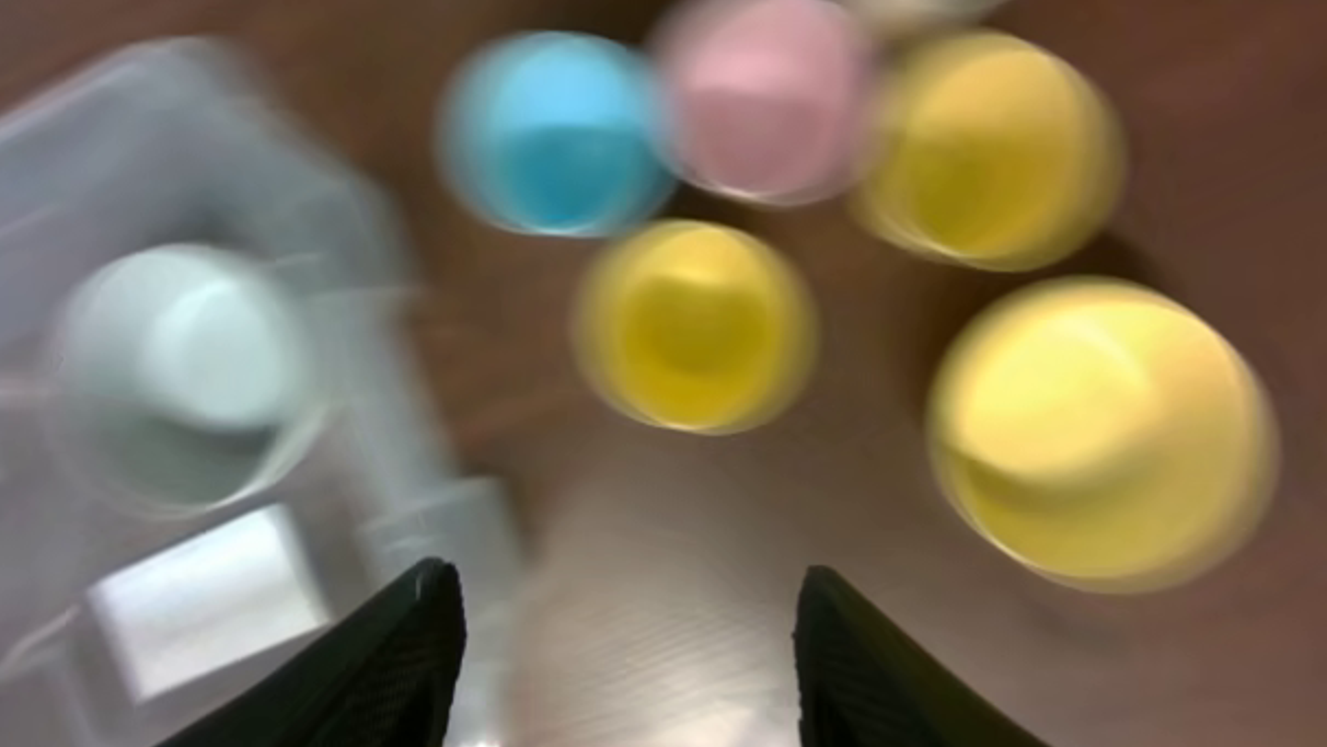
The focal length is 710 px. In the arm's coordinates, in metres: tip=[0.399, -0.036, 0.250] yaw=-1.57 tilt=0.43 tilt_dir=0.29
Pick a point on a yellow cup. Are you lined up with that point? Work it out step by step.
Yellow cup: at (697, 327)
Going straight down, the gripper lands at: (690, 422)
Offset right in the image ≈ 0.005 m
Offset up in the image ≈ 0.044 m
Image right, in the arm's axes = (cos(yaw), sin(yaw)) = (cos(-1.57), sin(-1.57)) = (0.001, -1.000)
Image up, in the arm's axes = (-sin(yaw), cos(yaw)) = (1.000, 0.001)
Move = offset right * image right + offset up * image up = 0.005 * (0.001, -1.000) + 0.044 * (1.000, 0.001) = (0.044, -0.005) m
New position = tip + move = (0.399, -0.036) + (0.044, -0.005) = (0.443, -0.041) m
Length of the move = sqrt(0.044^2 + (-0.005)^2) = 0.044 m
Lined up (within 0.02 m)? 0.044 >= 0.02, so no
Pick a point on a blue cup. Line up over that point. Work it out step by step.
Blue cup: at (550, 121)
Going straight down, the gripper lands at: (690, 422)
Offset right in the image ≈ -0.055 m
Offset up in the image ≈ 0.128 m
Image right, in the arm's axes = (cos(yaw), sin(yaw)) = (cos(-1.57), sin(-1.57)) = (0.001, -1.000)
Image up, in the arm's axes = (-sin(yaw), cos(yaw)) = (1.000, 0.001)
Move = offset right * image right + offset up * image up = -0.055 * (0.001, -1.000) + 0.128 * (1.000, 0.001) = (0.128, 0.055) m
New position = tip + move = (0.399, -0.036) + (0.128, 0.055) = (0.527, 0.019) m
Length of the move = sqrt(0.128^2 + 0.055^2) = 0.139 m
Lined up already (within 0.02 m)? 0.139 >= 0.02, so no
